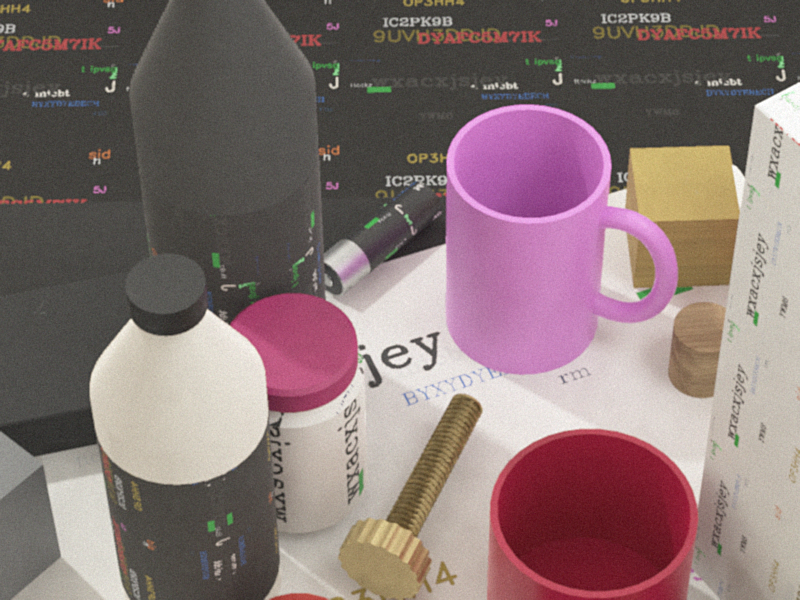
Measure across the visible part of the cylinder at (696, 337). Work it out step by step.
Real size ≈ 4.4 cm
Opposite edges: (688, 395), (701, 302)
Size in pixels = √((701 − 688)² + (395 − 302)²) = 94 px
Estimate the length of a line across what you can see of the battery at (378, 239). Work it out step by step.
Real size ≈ 2.0 cm
Opposite edges: (364, 222), (391, 254)
Size in pixels = √((391 − 364)² + (254 − 222)²) = 42 px
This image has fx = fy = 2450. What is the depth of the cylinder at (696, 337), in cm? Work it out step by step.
Distance from the camera = focal length × real size ÷ size in pixels = 2450 × 4.4 ÷ 94 = 114.7 cm
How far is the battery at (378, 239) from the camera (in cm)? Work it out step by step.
Distance from the camera = focal length × real size ÷ size in pixels = 2450 × 2.0 ÷ 42 = 116.7 cm
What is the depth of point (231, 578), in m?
1.013
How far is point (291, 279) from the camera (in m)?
1.050
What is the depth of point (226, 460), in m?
0.955
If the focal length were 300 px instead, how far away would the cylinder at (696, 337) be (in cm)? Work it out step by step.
Distance from the camera = focal length × real size ÷ size in pixels = 300 × 4.4 ÷ 94 = 14.0 cm
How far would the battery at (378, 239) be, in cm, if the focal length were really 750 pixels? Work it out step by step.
Distance from the camera = focal length × real size ÷ size in pixels = 750 × 2.0 ÷ 42 = 35.7 cm
